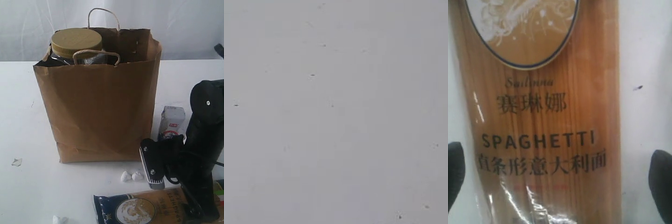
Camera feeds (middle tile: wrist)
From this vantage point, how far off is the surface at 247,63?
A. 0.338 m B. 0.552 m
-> B
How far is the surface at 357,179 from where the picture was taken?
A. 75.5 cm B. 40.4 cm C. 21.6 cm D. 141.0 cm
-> B
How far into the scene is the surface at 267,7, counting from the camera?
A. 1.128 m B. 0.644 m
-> B
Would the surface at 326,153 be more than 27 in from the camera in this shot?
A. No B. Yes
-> A
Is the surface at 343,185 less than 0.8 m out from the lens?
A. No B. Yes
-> B
